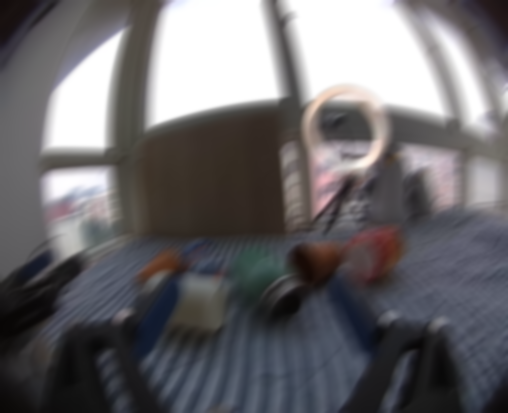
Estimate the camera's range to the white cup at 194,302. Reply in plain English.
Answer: Approximately 21.0 cm.
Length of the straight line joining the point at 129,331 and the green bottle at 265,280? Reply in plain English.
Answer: It's about 19.2 cm.
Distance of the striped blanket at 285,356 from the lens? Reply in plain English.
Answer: 17.3 cm or so.
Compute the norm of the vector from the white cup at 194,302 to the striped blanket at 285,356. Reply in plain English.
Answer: Around 12.2 cm.
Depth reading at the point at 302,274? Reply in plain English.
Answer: That's 32.7 cm.
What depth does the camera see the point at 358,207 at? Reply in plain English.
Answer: Somewhere near 59.9 cm.
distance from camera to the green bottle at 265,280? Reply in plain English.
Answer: Estimated at 23.9 cm.
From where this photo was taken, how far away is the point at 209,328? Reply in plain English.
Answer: Estimated at 21.1 cm.
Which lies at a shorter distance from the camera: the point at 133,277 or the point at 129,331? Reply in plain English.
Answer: I'd say the point at 129,331.
